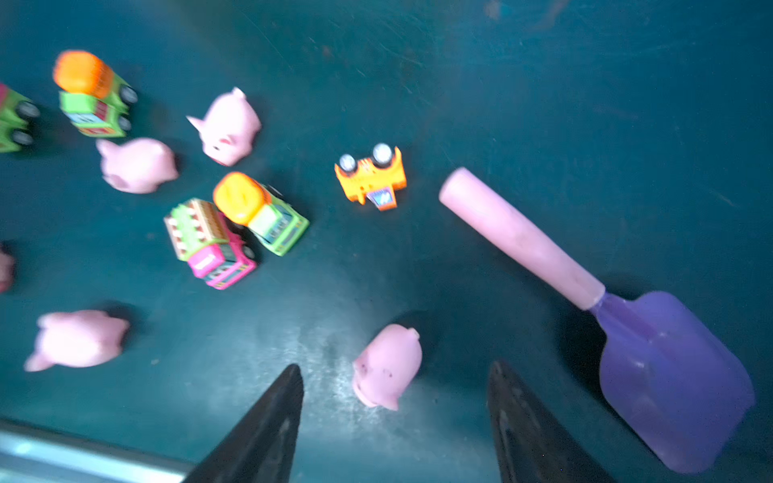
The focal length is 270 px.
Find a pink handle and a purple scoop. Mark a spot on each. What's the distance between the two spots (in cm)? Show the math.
Pink handle: pixel (518, 238), depth ≈ 15.6 cm
Purple scoop: pixel (669, 376), depth ≈ 14.0 cm
Gap in the image plane ≈ 9.7 cm
Depth gap = 15.6 - 14.0 = 1.6 cm
Distance = sqrt(gap in the image plane^2 + depth gap^2) = sqrt(9.7^2 + 1.6^2) = 9.8 cm
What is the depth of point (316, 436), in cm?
17.1
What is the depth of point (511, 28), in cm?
20.9
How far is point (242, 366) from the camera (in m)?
0.182
